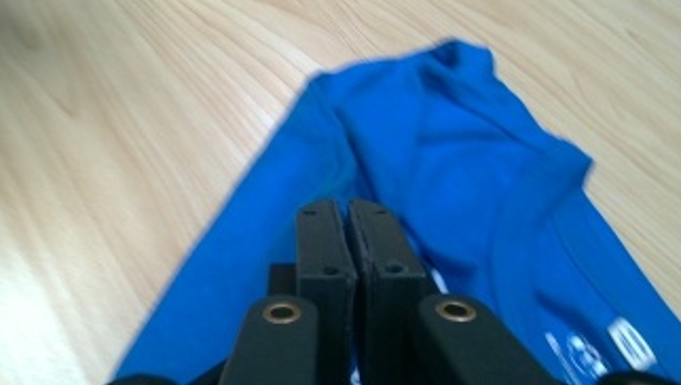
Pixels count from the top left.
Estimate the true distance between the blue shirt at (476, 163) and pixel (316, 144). 69 millimeters
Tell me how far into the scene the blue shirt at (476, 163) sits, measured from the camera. 202 millimeters
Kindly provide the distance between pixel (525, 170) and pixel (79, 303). 184 millimeters
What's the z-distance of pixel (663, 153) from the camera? 241 millimeters
